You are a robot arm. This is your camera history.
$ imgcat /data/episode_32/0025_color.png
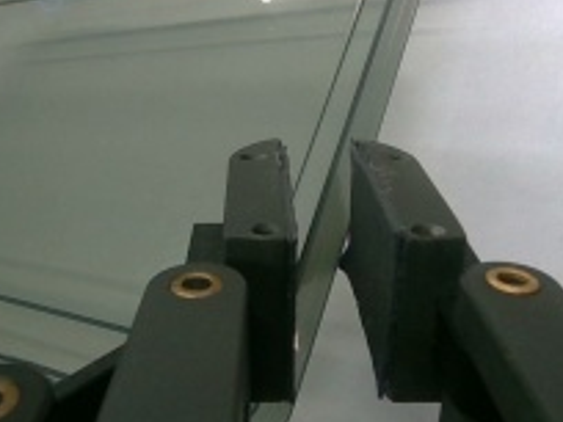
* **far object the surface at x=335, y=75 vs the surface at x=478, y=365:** surface at x=335, y=75
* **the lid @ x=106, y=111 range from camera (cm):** 18.8
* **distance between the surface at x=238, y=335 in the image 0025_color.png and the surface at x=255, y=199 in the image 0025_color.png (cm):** 2.7
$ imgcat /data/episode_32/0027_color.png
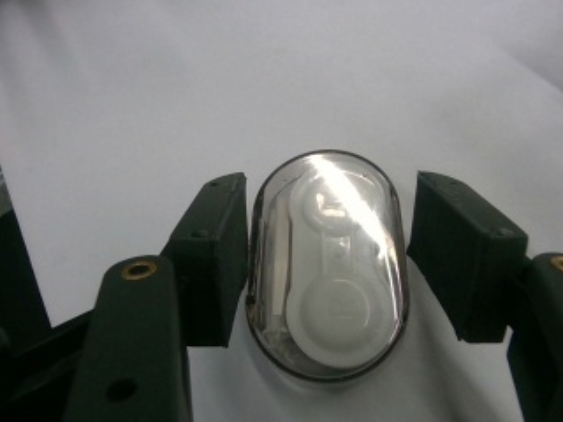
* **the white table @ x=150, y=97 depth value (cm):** 16.4
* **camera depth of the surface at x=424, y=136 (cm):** 13.1
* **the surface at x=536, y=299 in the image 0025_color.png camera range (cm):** 6.9
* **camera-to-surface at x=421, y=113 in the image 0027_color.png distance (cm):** 13.5
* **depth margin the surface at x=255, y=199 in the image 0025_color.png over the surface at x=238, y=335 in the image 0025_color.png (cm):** 2.3
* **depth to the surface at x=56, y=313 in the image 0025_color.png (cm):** 15.1
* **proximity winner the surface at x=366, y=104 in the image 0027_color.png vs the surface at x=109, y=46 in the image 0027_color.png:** surface at x=366, y=104 in the image 0027_color.png
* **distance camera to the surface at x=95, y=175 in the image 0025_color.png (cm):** 17.4
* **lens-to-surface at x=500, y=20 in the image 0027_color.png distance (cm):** 15.0
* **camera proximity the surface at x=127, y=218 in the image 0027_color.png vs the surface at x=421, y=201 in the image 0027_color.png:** surface at x=421, y=201 in the image 0027_color.png
